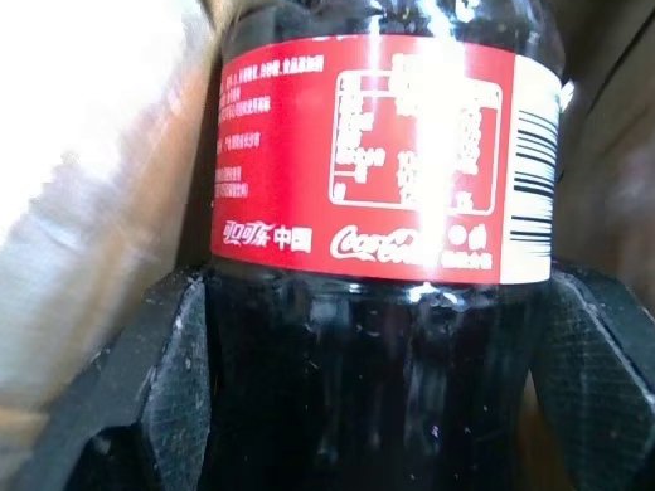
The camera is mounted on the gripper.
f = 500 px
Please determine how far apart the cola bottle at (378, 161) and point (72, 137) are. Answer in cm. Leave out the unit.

4.0

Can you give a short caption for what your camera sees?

Coca-Cola bottle between gripper fingers

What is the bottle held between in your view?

Two dark gripper fingers

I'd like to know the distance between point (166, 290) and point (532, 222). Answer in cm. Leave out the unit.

5.7

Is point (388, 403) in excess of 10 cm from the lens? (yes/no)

No

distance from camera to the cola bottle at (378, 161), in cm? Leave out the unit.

6.6

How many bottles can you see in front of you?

Just one

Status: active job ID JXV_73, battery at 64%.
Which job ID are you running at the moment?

I'm running job ID JXV_73.

